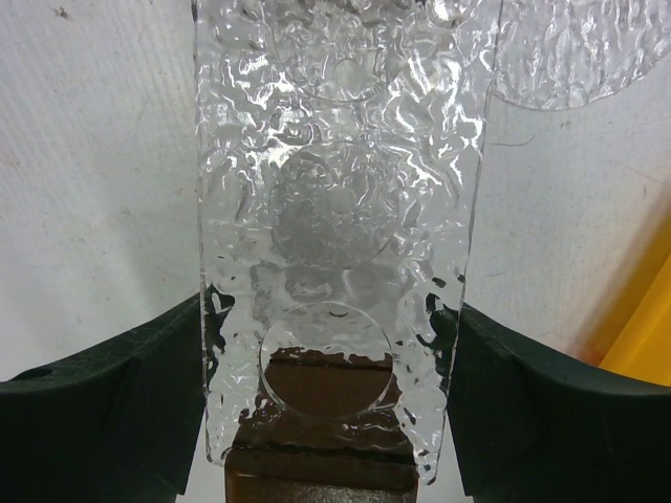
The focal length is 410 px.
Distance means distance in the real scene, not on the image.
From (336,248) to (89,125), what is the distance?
14.0 cm

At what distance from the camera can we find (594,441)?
2.28 inches

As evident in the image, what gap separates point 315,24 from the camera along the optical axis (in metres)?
0.09

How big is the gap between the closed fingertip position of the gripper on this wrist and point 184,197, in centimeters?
8.9

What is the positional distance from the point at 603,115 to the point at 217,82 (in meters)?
0.18

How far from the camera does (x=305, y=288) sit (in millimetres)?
102

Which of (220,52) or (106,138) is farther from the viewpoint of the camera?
(106,138)

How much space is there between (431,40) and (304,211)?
4.8 centimetres

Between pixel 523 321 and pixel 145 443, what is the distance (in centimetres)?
20.7

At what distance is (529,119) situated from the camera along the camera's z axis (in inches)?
7.35

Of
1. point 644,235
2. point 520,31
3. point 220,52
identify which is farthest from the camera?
point 644,235

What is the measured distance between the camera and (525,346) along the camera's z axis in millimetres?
93

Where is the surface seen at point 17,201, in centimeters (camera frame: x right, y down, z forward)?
(-14.4, -2.2, 18.6)

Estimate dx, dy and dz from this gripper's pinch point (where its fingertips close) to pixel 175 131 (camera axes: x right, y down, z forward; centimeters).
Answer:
(-6.6, -7.0, 2.9)

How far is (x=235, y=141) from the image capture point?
96 mm

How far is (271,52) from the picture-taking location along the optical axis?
0.300 ft

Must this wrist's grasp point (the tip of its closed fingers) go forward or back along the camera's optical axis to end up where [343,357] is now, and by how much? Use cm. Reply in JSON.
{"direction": "back", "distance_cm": 4.4}

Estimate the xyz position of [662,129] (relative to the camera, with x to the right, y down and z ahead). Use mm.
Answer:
(155, -57, 192)

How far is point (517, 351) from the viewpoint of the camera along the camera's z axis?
9.0cm

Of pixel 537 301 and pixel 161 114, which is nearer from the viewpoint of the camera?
pixel 161 114

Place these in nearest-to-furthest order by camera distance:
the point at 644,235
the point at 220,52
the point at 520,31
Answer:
the point at 220,52 → the point at 520,31 → the point at 644,235

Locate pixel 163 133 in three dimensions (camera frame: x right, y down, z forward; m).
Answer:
(-0.074, -0.051, 0.178)

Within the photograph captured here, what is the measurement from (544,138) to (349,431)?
0.524 ft

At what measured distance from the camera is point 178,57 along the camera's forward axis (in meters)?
0.17

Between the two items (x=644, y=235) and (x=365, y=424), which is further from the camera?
(x=644, y=235)

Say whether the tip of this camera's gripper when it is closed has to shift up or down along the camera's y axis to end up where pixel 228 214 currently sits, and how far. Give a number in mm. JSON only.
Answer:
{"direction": "up", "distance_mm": 27}

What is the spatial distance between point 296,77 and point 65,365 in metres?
0.08
